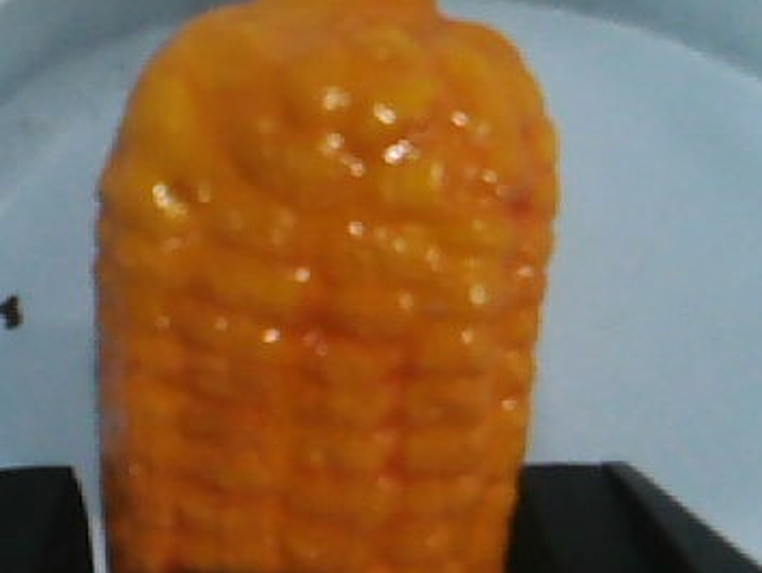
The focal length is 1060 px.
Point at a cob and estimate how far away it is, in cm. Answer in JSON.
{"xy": [330, 182], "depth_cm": 8.8}
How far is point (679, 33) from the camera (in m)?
0.128
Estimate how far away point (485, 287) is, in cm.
9.2
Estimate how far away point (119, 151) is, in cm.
9.7
